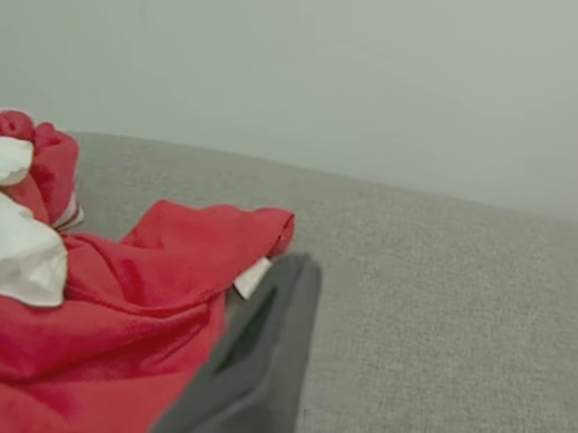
1. i need the depth for the surface at column 136, row 212
Answer in a sentence.
In camera coordinates, the surface at column 136, row 212 has a depth of 38.5 centimeters.
2. Which is further off, the surface at column 130, row 202 or the surface at column 478, row 36? Answer in a sentence.
Looking at the surface at column 130, row 202 and the surface at column 478, row 36, the one further back is the surface at column 478, row 36.
3. Compared to the surface at column 453, row 311, how much farther from the lens is the surface at column 286, row 184? Answer in a sentence.
The front-to-back separation from the surface at column 453, row 311 back to the surface at column 286, row 184 is 11.1 centimeters.
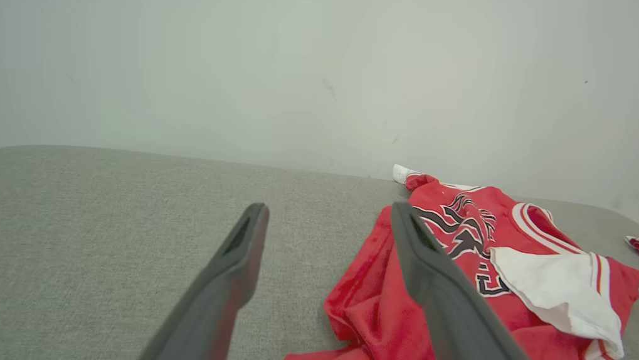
4. i need the depth for the surface at column 566, row 51
Answer in a sentence.
In camera coordinates, the surface at column 566, row 51 has a depth of 59.6 centimeters.
5. Which is further off, the surface at column 577, row 269 or the surface at column 417, row 230? Answer in a sentence.
Looking at the surface at column 577, row 269 and the surface at column 417, row 230, the one further back is the surface at column 577, row 269.
6. Compared to the surface at column 149, row 323, how much farther from the lens is the surface at column 143, row 257? Answer in a sentence.
The front-to-back separation from the surface at column 149, row 323 back to the surface at column 143, row 257 is 4.2 centimeters.
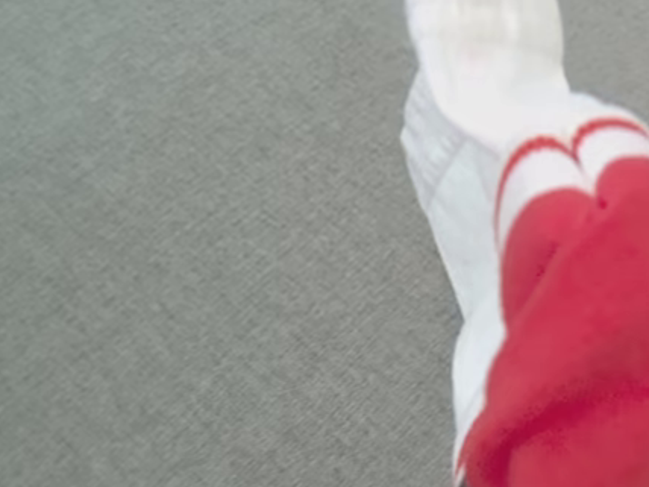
7. i need the depth for the surface at column 109, row 481
Answer in a sentence.
In camera coordinates, the surface at column 109, row 481 has a depth of 19.8 centimeters.
8. Which is further off, the surface at column 75, row 210 or the surface at column 370, row 316? Answer in a sentence.
Looking at the surface at column 75, row 210 and the surface at column 370, row 316, the one further back is the surface at column 75, row 210.
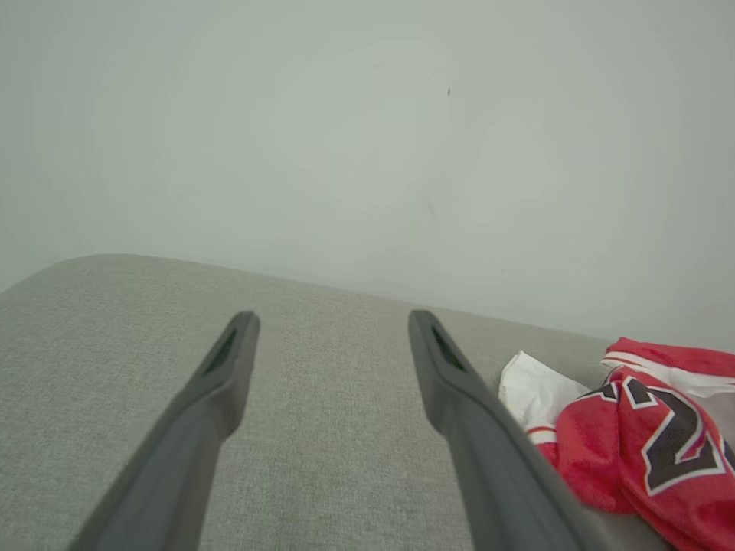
9. i need the depth for the surface at column 390, row 128
Answer in a sentence.
In camera coordinates, the surface at column 390, row 128 has a depth of 56.5 centimeters.
10. Which is further off, the surface at column 48, row 472 or the surface at column 524, row 529? Answer in a sentence.
Looking at the surface at column 48, row 472 and the surface at column 524, row 529, the one further back is the surface at column 48, row 472.
